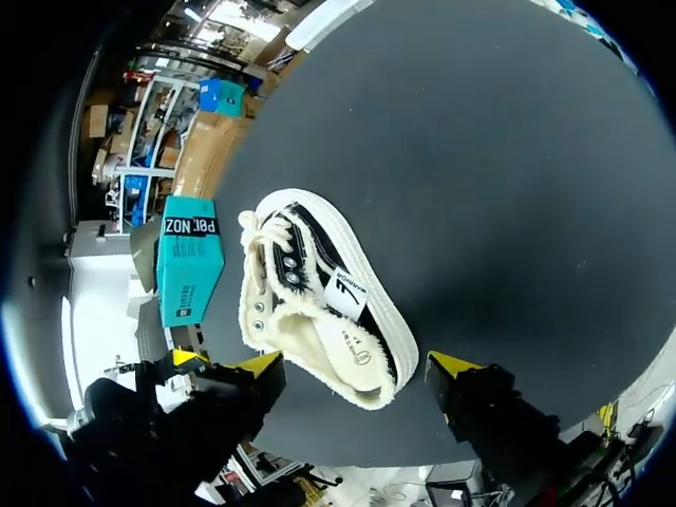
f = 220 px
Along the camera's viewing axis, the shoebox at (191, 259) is 37.9 cm out.
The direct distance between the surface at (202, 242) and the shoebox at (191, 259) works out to 5.7 cm.
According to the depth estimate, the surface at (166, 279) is 35.5 cm from the camera.
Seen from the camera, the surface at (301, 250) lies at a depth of 18.7 cm.
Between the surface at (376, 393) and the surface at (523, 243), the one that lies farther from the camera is the surface at (376, 393).
